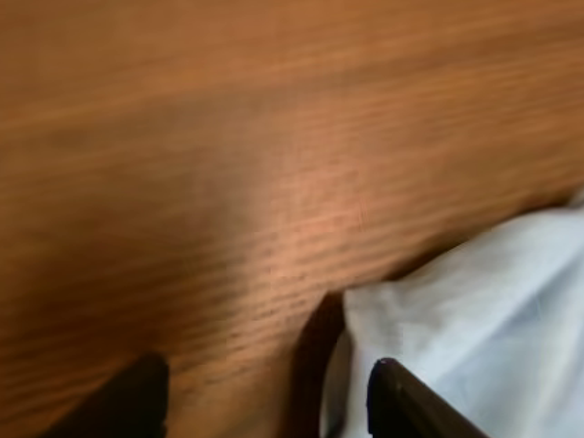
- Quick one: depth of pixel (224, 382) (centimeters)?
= 13.9
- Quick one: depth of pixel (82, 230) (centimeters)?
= 13.7
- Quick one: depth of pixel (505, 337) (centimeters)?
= 14.8
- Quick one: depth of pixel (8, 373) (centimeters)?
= 12.9
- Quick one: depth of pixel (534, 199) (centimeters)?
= 16.5
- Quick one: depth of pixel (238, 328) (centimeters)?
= 14.2
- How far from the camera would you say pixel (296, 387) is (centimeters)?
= 14.2
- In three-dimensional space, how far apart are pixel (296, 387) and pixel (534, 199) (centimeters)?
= 10.8
